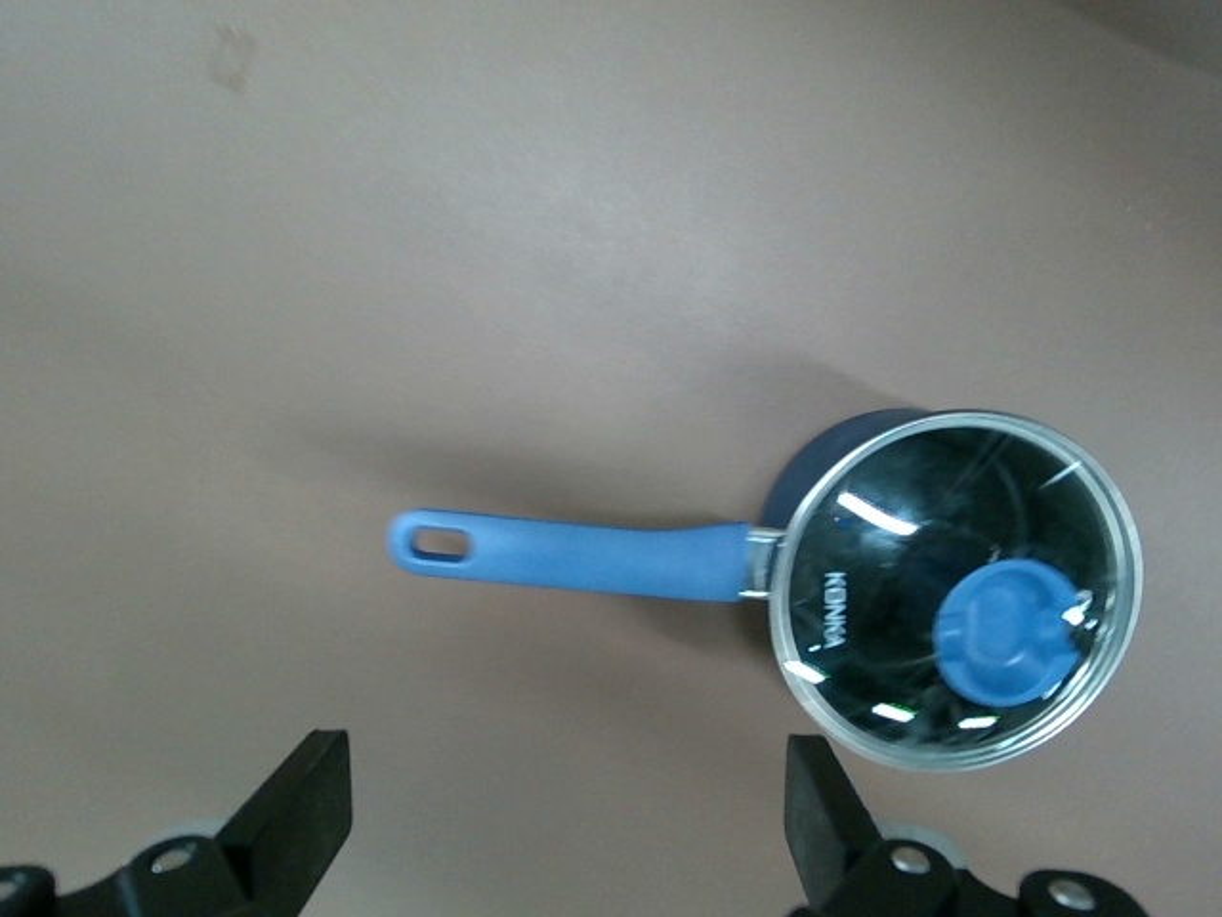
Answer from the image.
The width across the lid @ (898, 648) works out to 17 centimetres.
